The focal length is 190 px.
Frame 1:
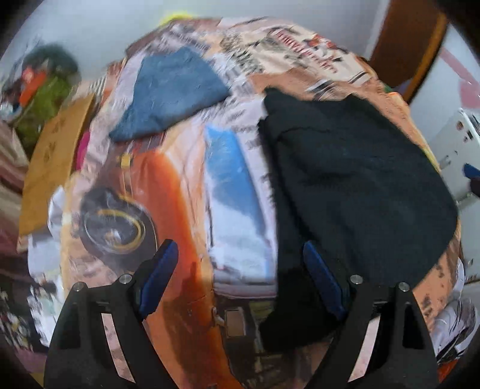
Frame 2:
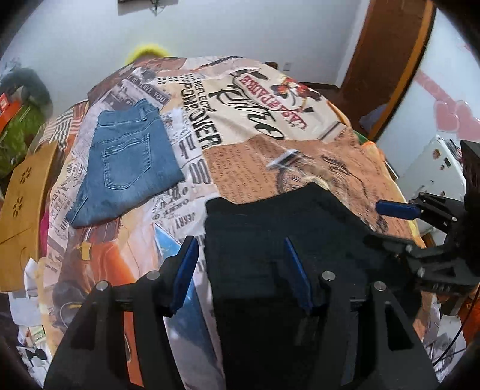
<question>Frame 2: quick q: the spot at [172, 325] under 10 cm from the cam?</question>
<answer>no</answer>
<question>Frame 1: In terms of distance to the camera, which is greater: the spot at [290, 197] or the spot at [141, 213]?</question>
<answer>It would be the spot at [141, 213].</answer>
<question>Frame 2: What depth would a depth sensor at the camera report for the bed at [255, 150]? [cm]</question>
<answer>I'd say 33.4 cm.</answer>
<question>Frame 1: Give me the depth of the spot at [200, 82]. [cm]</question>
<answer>Its depth is about 32.9 cm.</answer>
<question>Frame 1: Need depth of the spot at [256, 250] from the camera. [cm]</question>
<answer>Depth: 14.6 cm.</answer>
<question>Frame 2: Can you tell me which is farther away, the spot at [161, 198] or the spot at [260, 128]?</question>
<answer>the spot at [260, 128]</answer>
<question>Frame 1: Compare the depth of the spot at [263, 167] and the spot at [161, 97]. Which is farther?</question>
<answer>The spot at [161, 97] is farther.</answer>
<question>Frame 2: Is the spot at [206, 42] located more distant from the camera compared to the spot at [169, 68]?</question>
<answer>yes</answer>
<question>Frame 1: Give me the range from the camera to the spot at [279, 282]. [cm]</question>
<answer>12.7 cm.</answer>
